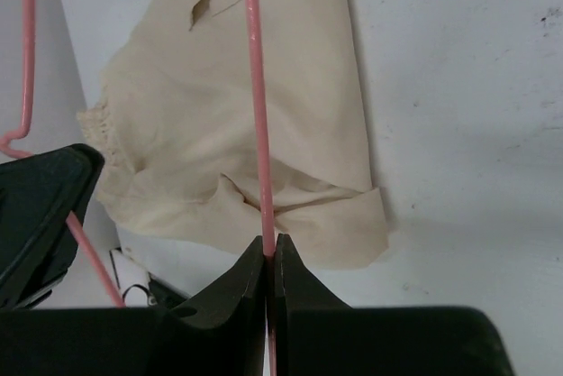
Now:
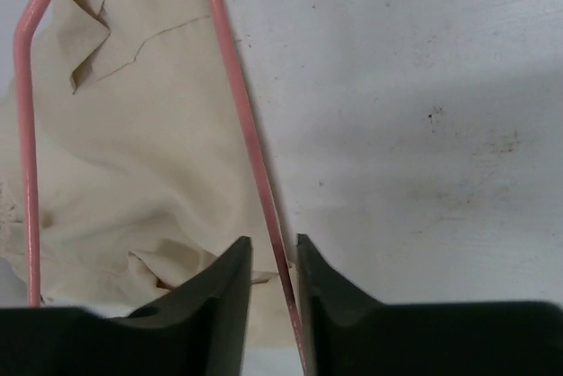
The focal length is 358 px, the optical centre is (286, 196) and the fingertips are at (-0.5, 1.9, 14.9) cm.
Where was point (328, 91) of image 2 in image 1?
[434, 8]
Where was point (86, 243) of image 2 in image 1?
[177, 177]
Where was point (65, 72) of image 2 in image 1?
[186, 8]
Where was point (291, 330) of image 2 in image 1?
[369, 249]
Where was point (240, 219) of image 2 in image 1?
[333, 133]
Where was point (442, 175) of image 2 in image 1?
[551, 81]
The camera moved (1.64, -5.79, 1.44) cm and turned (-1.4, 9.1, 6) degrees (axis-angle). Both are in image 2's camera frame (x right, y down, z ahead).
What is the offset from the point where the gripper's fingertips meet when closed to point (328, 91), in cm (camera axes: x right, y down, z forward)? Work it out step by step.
Same point in image 1: (434, 8)
Lens distortion: small
With the camera's turn undone = (434, 8) rotated by (1.4, -9.1, -6) degrees = (353, -5)
Disparity in y = -5 - 91 = -96 px
Pixels from centre = -5 - 196 = -201 px
Depth = (focal length * move down - pixels from centre * move ahead) / disparity = (358 * (-5.79) - (-201) * 1.44) / (-96) = (-2072.82 - (-289.44)) / (-96) = -1783.38 / (-96) = 18.6 cm
Right of the camera = (x - centre x) * depth / focal length = (328 - 286) * 18.6 / 358 = 2.2 cm
Down from the camera = (y - centre y) * depth / focal length = (91 - 196) * 18.6 / 358 = -5.5 cm
From the fingertips = (right, down, depth) - fingertips = (2.2, -5.5, 18.6) - (-0.5, 1.9, 14.9) = (2.7, -7.4, 3.7) cm
Between the fingers? no
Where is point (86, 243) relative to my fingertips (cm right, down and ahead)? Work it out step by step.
Same point in image 1: (177, 177)
Lens distortion: small
With the camera's turn undone = (177, 177) rotated by (1.4, -9.1, -6) degrees = (109, 182)
Disparity in y = 182 - 243 = -61 px
Pixels from centre = 182 - 196 = -14 px
Depth = (focal length * move down - pixels from centre * move ahead) / disparity = (358 * (-5.79) - (-14) * 1.44) / (-61) = (-2072.82 - (-20.16)) / (-61) = -2052.66 / (-61) = 33.7 cm
Right of the camera ~ -19.1 cm
Down from the camera ~ 4.4 cm
From the fingertips = (right, down, depth) - fingertips = (-19.1, 4.4, 33.7) - (-0.5, 1.9, 14.9) = (-18.6, 2.5, 18.8) cm
Between the fingers? no
